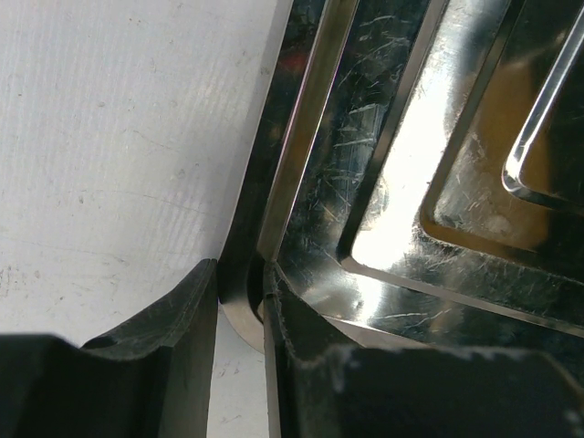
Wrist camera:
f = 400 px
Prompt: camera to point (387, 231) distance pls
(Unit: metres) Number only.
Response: 0.143

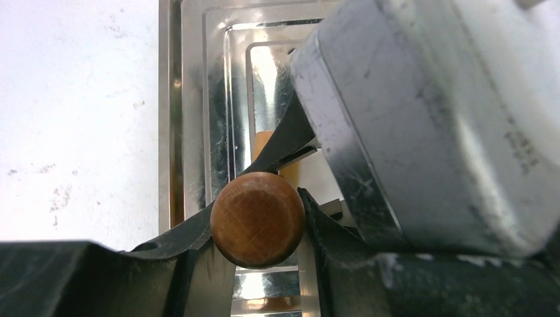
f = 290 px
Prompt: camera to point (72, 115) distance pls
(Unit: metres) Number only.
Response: 0.282

